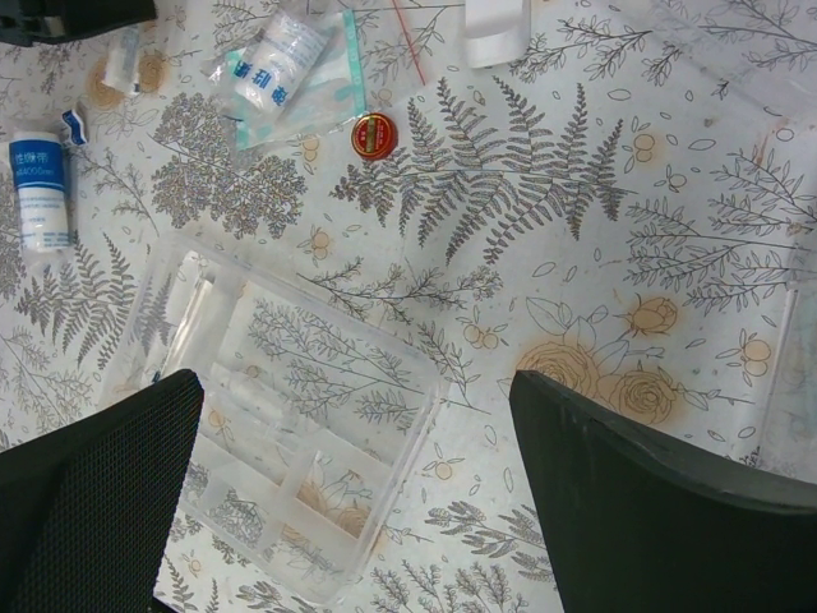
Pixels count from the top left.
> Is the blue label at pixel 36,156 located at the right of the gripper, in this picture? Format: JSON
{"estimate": false}
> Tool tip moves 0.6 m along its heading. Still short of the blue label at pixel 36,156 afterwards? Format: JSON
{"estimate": false}
